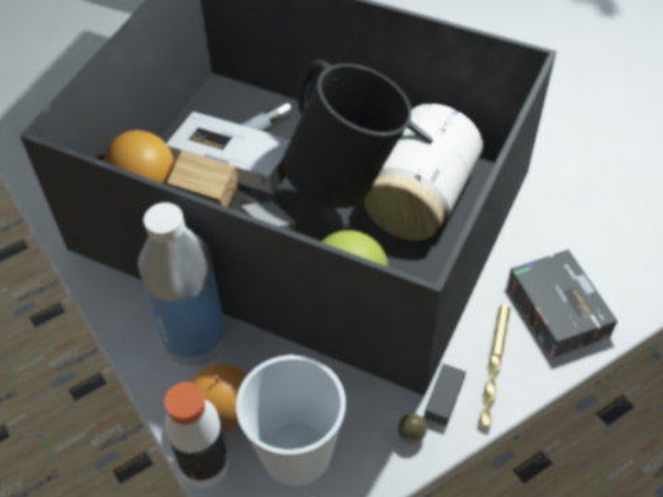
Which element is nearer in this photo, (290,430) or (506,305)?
(290,430)

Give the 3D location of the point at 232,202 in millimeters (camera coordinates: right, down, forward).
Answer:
(-100, -47, 911)

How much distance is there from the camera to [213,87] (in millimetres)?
1070

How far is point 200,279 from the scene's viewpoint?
0.754 metres

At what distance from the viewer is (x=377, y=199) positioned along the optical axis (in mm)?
892

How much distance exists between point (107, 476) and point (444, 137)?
2.907 ft

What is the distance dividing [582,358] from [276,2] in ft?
1.565

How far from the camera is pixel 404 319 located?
74.0 centimetres

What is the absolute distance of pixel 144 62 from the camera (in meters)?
0.937

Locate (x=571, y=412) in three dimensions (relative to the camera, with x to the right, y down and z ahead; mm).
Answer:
(401, 274, 1523)

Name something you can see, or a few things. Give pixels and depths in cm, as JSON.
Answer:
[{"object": "box", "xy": [561, 303], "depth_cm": 84.6}, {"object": "bottle", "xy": [181, 287], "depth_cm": 74.5}, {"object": "block", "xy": [445, 394], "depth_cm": 80.7}, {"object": "mug", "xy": [336, 145], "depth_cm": 79.5}]

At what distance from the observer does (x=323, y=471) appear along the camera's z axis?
777mm

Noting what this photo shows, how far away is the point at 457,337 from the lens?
2.823 feet

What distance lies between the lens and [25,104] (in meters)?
1.064

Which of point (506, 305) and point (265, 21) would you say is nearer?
point (506, 305)

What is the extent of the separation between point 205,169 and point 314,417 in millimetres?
264

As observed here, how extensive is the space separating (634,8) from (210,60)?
537 millimetres

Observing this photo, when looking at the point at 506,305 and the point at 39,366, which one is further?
the point at 39,366
